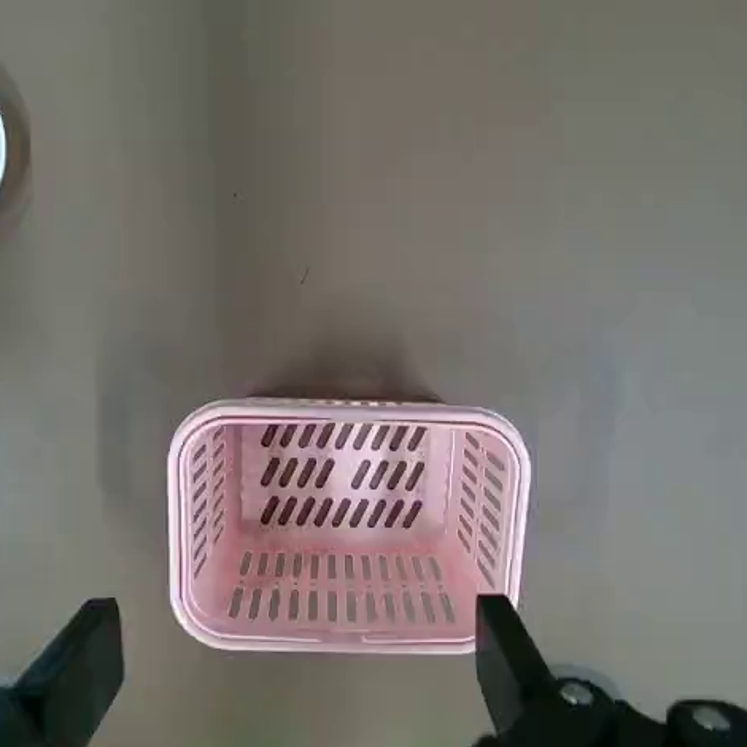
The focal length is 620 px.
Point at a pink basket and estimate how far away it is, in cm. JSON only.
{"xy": [337, 525], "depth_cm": 63.2}
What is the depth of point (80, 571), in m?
0.640
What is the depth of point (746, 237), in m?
0.585
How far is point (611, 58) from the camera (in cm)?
55.6
